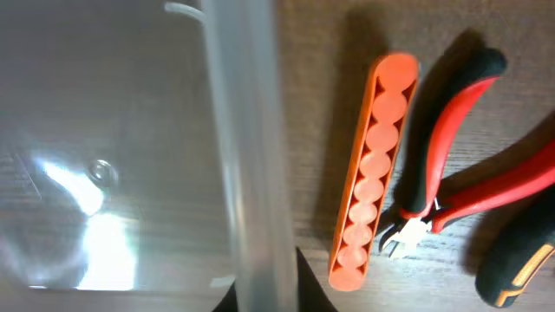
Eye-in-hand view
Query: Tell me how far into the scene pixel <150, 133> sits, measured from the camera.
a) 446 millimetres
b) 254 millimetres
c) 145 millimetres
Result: c)
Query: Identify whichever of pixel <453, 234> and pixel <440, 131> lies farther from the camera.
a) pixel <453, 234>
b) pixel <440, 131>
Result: a)
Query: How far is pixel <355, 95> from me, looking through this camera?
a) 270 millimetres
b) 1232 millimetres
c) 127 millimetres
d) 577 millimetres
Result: c)
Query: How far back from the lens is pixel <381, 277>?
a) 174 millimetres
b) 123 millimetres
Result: a)
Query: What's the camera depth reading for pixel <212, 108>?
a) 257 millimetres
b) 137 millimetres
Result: b)
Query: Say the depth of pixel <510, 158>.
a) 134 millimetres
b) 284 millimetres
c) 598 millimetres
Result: a)
